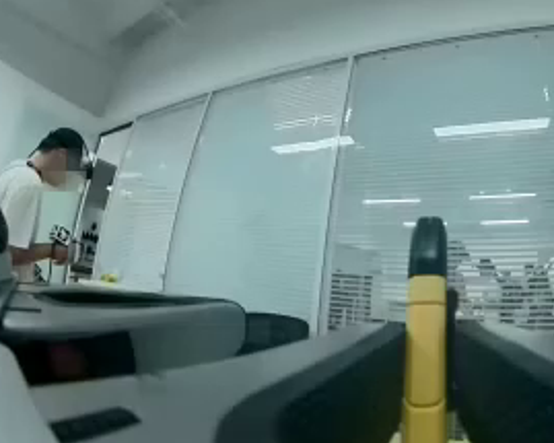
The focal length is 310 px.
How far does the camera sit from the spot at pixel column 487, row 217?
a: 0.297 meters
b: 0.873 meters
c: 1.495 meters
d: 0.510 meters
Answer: b: 0.873 meters
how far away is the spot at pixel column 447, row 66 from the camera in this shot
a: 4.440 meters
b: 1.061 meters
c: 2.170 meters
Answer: b: 1.061 meters
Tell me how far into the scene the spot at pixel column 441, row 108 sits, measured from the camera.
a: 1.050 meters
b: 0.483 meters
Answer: a: 1.050 meters
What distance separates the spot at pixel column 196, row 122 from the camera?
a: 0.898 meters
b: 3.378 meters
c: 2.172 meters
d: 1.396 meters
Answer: c: 2.172 meters
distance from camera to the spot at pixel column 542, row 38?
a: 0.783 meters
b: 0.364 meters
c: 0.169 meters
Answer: a: 0.783 meters
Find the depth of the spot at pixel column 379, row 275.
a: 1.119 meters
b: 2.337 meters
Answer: a: 1.119 meters
